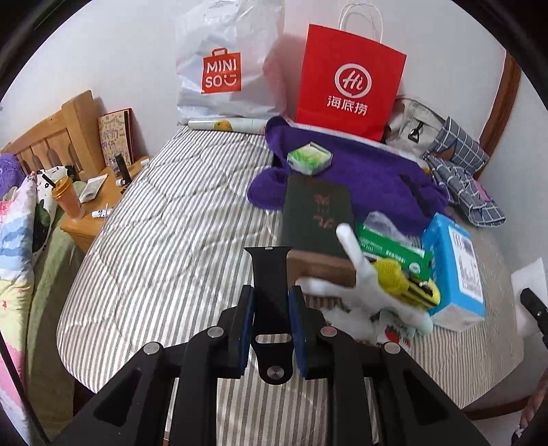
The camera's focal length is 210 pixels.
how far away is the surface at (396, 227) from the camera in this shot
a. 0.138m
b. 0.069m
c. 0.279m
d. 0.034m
c.
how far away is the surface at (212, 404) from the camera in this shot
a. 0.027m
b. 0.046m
b.
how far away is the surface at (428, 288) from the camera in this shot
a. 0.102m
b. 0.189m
b.
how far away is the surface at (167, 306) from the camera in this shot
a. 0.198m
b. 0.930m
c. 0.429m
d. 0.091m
a.
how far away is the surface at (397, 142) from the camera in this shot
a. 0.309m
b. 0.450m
b.
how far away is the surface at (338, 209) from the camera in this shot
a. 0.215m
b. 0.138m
a.
